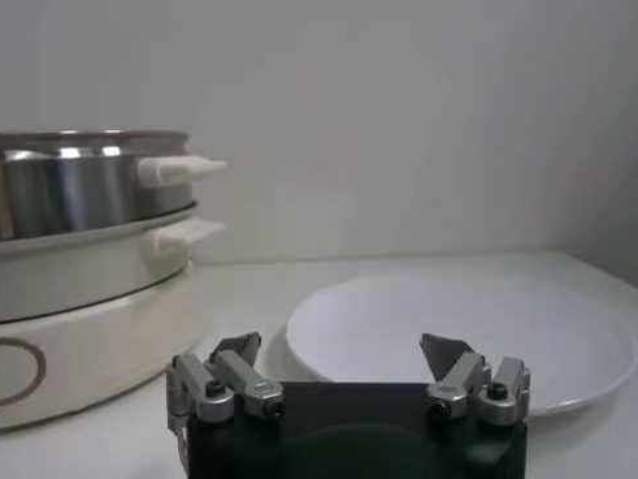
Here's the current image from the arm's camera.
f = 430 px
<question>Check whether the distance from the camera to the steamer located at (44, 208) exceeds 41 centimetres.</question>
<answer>No.</answer>
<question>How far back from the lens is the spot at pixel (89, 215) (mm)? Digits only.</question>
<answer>321</answer>
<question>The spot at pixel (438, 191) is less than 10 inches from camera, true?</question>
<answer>No.</answer>
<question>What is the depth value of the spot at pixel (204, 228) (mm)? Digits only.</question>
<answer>406</answer>
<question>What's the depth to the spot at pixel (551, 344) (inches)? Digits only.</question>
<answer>15.8</answer>
